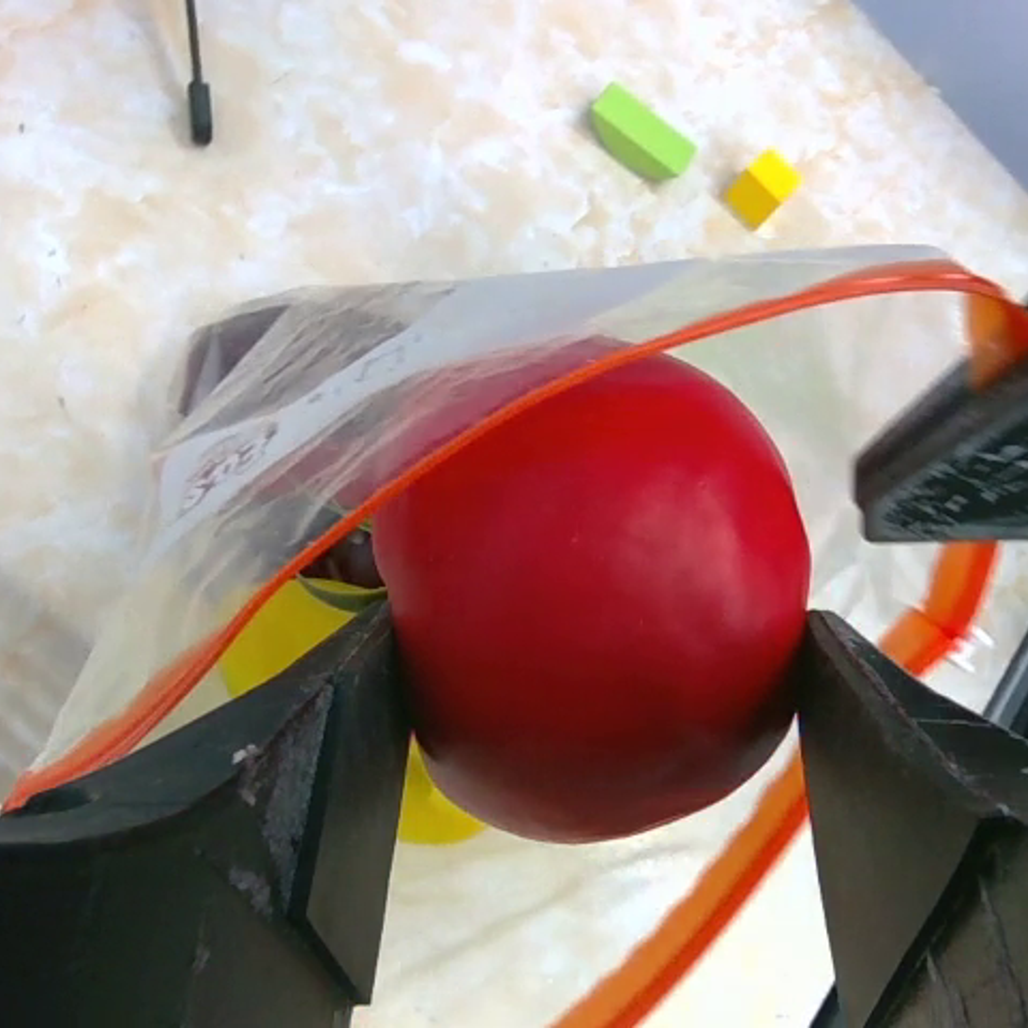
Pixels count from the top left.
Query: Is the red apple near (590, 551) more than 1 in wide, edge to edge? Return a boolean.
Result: true
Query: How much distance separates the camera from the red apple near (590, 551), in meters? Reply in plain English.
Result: In this image, the depth of the red apple near (590, 551) is roughly 0.118 m.
